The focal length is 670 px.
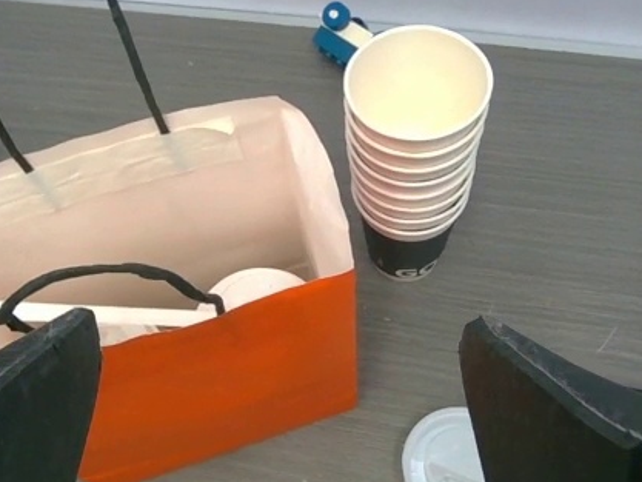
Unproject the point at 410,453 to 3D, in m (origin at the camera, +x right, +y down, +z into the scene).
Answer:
(0.067, 0.161, 0.505)

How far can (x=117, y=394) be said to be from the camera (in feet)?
1.105

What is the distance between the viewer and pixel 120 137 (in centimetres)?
35.4

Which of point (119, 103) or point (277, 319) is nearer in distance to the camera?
point (277, 319)

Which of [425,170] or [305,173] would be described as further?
[425,170]

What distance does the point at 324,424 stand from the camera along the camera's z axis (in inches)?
20.90

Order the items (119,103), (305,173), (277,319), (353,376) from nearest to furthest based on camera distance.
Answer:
(277,319)
(305,173)
(353,376)
(119,103)

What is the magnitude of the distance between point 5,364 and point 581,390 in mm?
91

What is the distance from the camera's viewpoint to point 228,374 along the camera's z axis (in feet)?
1.199

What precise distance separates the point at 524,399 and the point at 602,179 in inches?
22.45

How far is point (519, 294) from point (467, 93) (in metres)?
0.223

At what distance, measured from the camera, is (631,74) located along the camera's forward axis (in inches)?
27.16

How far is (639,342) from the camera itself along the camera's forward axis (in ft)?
1.800

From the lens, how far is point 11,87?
738 millimetres

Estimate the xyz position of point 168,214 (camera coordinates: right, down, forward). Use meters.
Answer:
(-0.096, -0.016, 0.417)

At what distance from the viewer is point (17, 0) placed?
0.812 m

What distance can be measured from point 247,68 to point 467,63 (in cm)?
36.4

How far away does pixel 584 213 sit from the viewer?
0.612 metres

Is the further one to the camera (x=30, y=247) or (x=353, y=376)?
(x=353, y=376)

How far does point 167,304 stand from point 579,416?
417 millimetres

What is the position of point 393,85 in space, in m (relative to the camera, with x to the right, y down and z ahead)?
(0.046, -0.101, 0.435)

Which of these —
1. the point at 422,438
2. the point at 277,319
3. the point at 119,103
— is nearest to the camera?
the point at 277,319

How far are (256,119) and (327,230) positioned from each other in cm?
7.9
